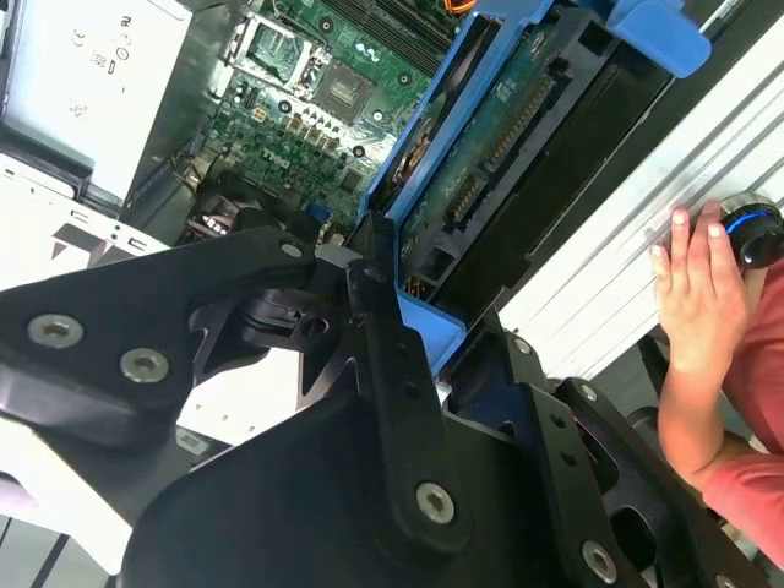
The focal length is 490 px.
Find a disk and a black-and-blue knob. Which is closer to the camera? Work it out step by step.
Disk: pixel (490, 136), depth: about 12.2 cm
Black-and-blue knob: pixel (753, 234), depth: about 46.0 cm
Compare the depths: 12.2 < 46.0
Closer: disk
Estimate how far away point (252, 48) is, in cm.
39.5
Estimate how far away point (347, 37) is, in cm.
39.2
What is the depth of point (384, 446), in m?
0.071
